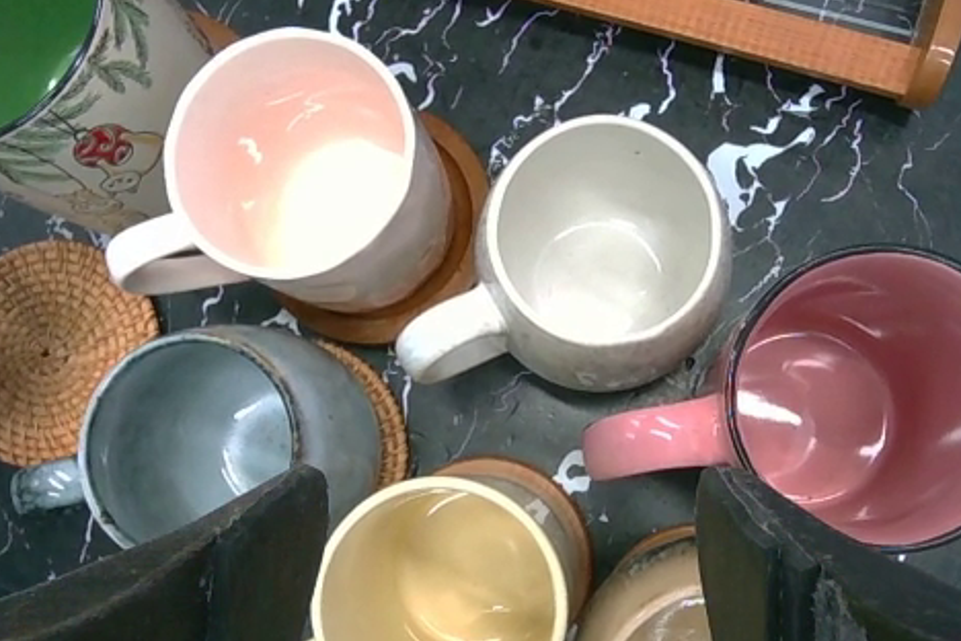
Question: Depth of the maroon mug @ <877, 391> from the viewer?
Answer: 32.9 centimeters

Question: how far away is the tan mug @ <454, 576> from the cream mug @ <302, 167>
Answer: 17.9 centimeters

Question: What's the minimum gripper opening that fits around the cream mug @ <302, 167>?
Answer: 9.6 centimeters

